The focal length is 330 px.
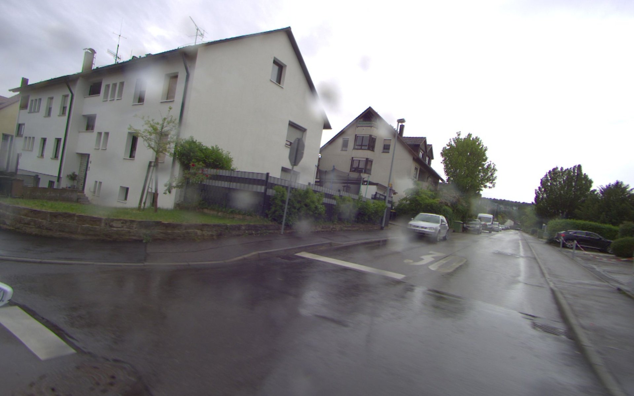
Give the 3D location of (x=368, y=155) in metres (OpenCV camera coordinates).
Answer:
(5.98, -5.93, 38.83)

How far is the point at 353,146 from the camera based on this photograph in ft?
135

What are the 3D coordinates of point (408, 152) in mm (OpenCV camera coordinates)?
(10326, -5972, 37337)

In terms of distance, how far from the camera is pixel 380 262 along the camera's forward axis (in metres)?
9.04

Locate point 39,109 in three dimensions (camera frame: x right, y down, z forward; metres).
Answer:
(-20.02, -6.74, 23.36)

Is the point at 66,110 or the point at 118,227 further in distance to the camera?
the point at 66,110

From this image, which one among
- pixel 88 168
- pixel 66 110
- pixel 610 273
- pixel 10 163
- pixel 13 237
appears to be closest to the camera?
pixel 13 237

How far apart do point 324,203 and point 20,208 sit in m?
9.62

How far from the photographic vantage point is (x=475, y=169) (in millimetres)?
41172

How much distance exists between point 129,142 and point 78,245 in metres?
11.4

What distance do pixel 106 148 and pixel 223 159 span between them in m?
8.85

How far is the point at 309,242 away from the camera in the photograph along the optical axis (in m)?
10.1

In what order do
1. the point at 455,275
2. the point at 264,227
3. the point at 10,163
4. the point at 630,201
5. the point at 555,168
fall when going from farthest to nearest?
the point at 555,168
the point at 630,201
the point at 10,163
the point at 264,227
the point at 455,275

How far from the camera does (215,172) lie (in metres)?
12.1

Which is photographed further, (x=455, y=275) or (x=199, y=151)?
(x=199, y=151)

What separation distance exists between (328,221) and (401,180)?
83.2 feet

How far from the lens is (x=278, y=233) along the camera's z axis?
10.7 meters

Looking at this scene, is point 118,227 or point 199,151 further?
point 199,151

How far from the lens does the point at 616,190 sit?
4374 cm

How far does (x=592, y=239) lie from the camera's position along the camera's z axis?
86.7 feet

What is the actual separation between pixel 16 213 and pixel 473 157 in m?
42.9

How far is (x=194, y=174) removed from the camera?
1222 centimetres

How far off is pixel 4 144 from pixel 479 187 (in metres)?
51.5
